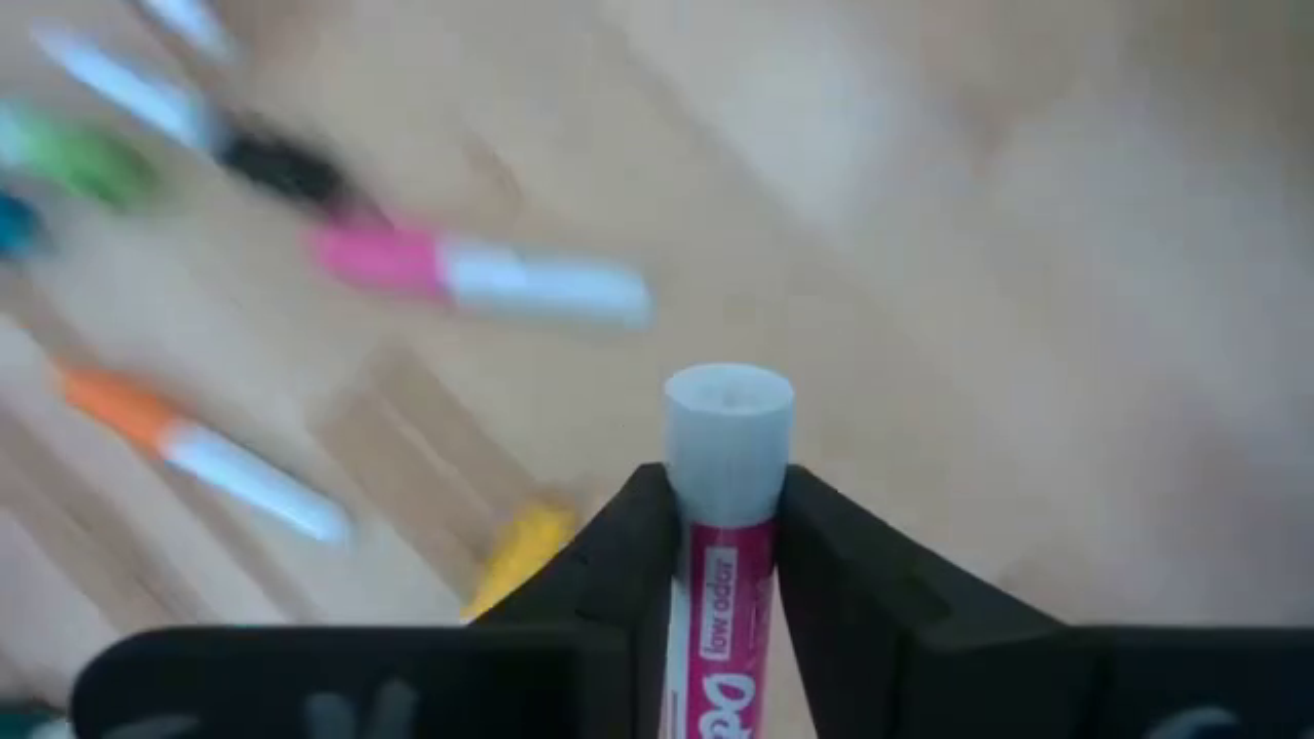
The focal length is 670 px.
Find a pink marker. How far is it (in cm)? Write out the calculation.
Pixel: (444, 265)
Edge pixels: (314, 244), (649, 307)
Size in pixels = sqrt((649 - 314)^2 + (307 - 244)^2) = 341 px
Physical size: about 9.3 cm
Depth = focal length * physical size / size in pixels = 670 * 9.3 / 341 = 18.3 cm
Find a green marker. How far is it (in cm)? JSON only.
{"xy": [56, 150], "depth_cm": 17.5}
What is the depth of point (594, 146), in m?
0.172
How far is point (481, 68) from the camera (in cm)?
17.3
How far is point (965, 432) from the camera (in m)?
0.167
